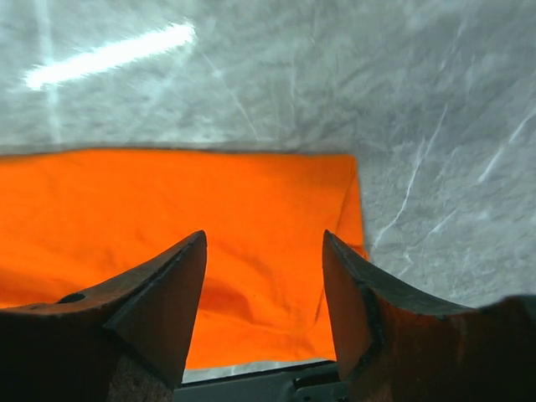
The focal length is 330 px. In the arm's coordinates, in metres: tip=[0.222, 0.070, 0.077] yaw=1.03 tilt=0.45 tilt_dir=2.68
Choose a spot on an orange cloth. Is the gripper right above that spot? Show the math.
Orange cloth: at (86, 213)
Going straight down, the gripper lands at: (271, 184)
Offset right in the image: about -0.124 m
Offset up in the image: about -0.022 m
Image right, in the arm's axes = (cos(yaw), sin(yaw)) = (cos(1.03), sin(1.03)) = (0.515, 0.857)
Image up, in the arm's axes = (-sin(yaw), cos(yaw)) = (-0.857, 0.515)
Move = offset right * image right + offset up * image up = -0.124 * (0.515, 0.857) + (-0.022) * (-0.857, 0.515) = (-0.045, -0.118) m
New position = tip + move = (0.222, 0.070) + (-0.045, -0.118) = (0.177, -0.048) m
Distance to move = sqrt((-0.045)^2 + (-0.118)^2) = 0.126 m
Lined up (within 0.02 m)? 0.126 >= 0.02, so no
